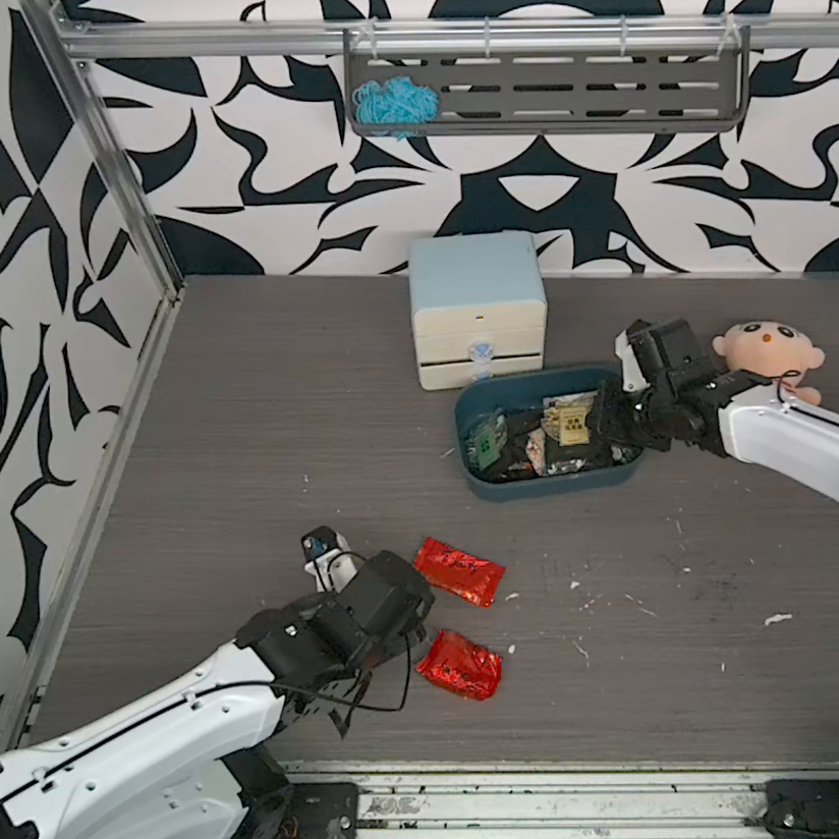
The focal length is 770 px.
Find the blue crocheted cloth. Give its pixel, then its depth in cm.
(398, 104), 92.5 cm
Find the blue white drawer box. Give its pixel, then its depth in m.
(481, 304), 0.984 m
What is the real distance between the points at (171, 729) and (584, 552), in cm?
53.4
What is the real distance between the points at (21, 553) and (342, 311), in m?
0.533
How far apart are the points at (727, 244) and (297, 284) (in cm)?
69.2
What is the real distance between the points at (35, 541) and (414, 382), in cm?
50.0
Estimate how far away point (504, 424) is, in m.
0.991
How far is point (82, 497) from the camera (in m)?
1.039
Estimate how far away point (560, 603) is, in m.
0.900
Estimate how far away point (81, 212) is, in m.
1.029
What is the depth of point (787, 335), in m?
1.045
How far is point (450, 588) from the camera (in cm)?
89.4
